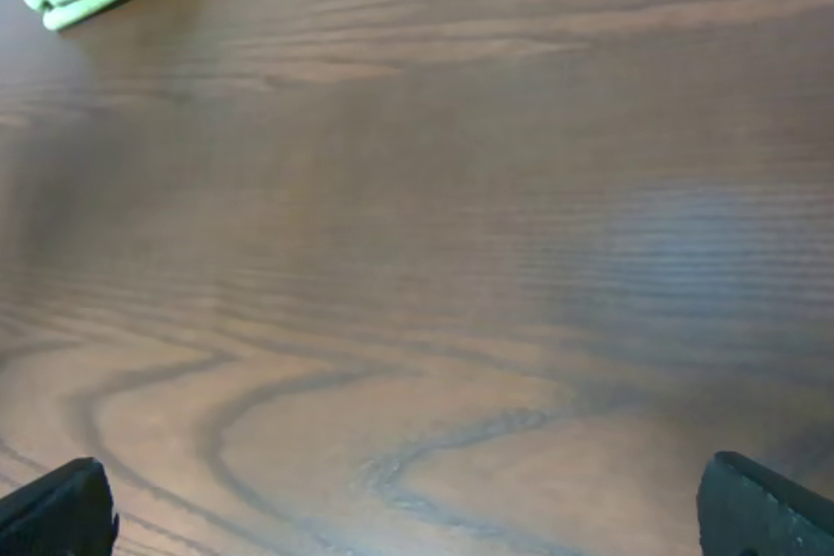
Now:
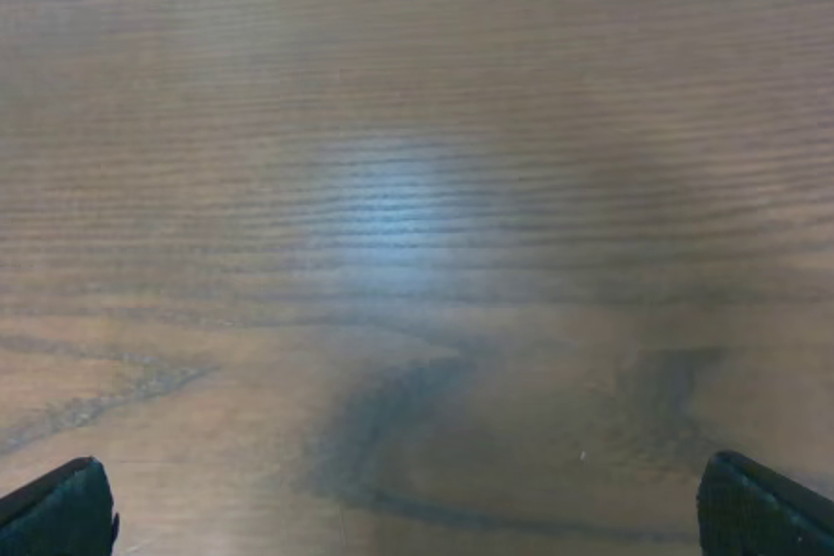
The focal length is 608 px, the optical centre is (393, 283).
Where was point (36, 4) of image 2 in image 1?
[459, 71]
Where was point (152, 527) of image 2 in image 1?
[592, 518]
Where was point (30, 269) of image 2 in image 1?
[479, 298]
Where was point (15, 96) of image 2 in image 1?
[452, 152]
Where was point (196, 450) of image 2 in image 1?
[626, 464]
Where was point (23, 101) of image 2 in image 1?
[458, 157]
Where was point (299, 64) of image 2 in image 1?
[703, 117]
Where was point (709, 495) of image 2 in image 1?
on the gripper
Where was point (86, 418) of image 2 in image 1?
[533, 424]
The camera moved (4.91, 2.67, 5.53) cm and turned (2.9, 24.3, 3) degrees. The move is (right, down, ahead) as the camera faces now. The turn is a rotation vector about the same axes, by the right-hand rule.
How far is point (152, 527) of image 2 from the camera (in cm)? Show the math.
Same point in image 1: (592, 518)
Lens distortion: small
Without the rotation = (592, 518) rotated by (-2.9, -24.3, -3) degrees = (341, 538)
Disparity in x = 341 − 152 = 189 px
Pixels from centre = 341 − 393 = -52 px
Depth = (focal length × move right − pixels from centre × move ahead) / disparity = (608 × 4.91 − (-52) × 5.53) / 189 = (2985.28 − (-287.56)) / 189 = 3272.84 / 189 = 17.3 cm
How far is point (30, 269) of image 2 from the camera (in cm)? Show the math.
Same point in image 1: (479, 298)
Lens distortion: small
Without the rotation = (479, 298) rotated by (-2.9, -24.3, -3) degrees = (217, 333)
Disparity in x = 217 − 30 = 187 px
Pixels from centre = 217 − 393 = -176 px
Depth = (focal length × move right − pixels from centre × move ahead) / disparity = (608 × 4.91 − (-176) × 5.53) / 187 = (2985.28 − (-973.28)) / 187 = 3958.56 / 187 = 21.2 cm
